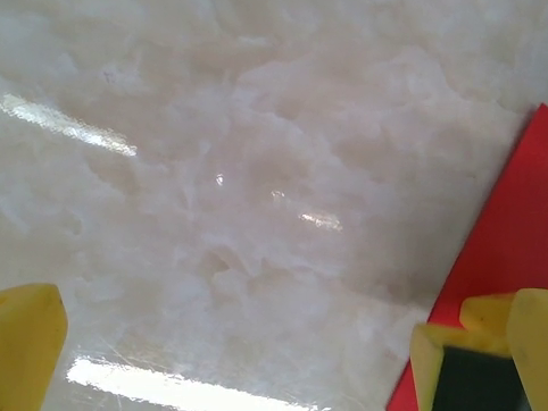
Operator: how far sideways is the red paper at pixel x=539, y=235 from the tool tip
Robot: Best guess: 148 mm to the right.
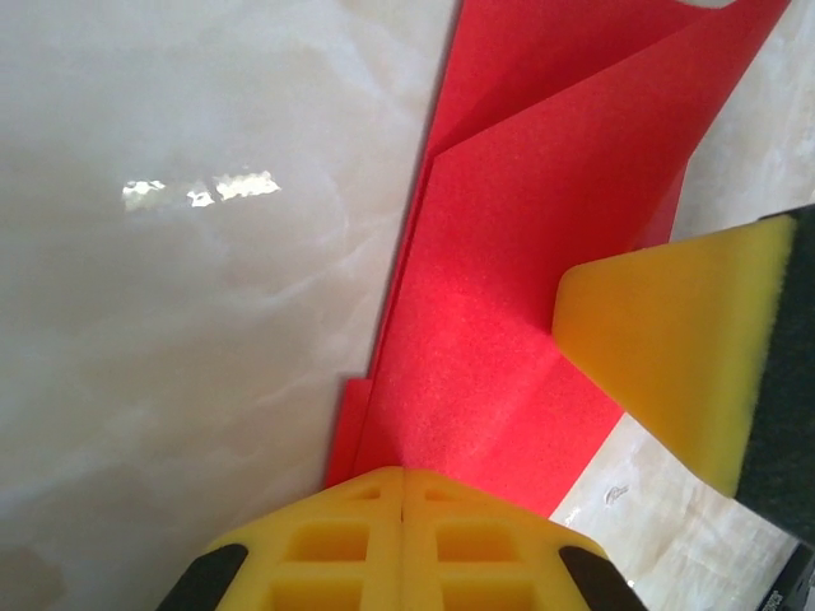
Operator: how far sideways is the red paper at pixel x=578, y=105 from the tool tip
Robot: Best guess: 35 mm to the right.
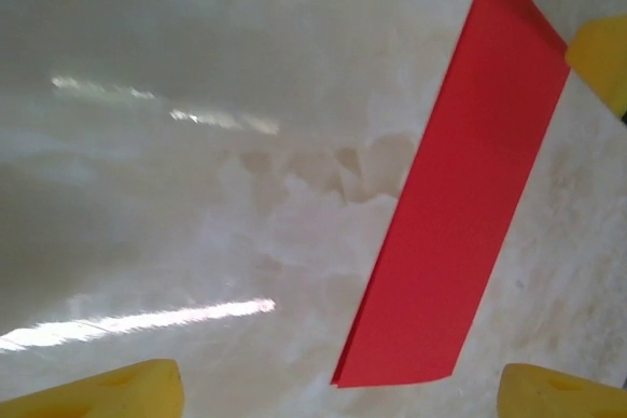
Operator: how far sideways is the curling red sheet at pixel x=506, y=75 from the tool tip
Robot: Best guess: 77 mm to the right.
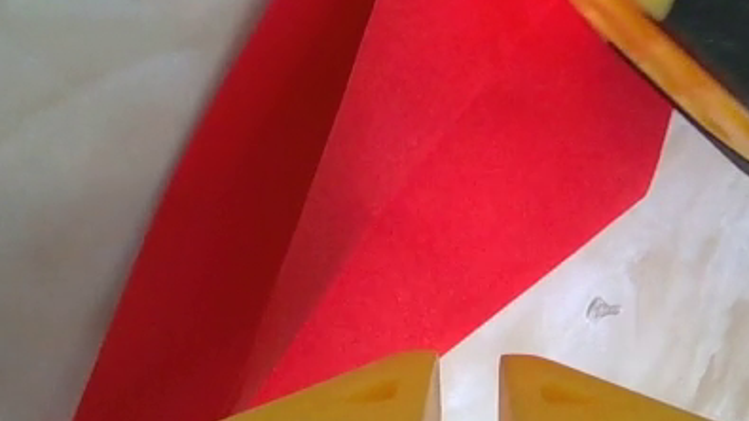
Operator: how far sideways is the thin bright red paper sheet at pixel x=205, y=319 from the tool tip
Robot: Best guess: 37 mm to the left.
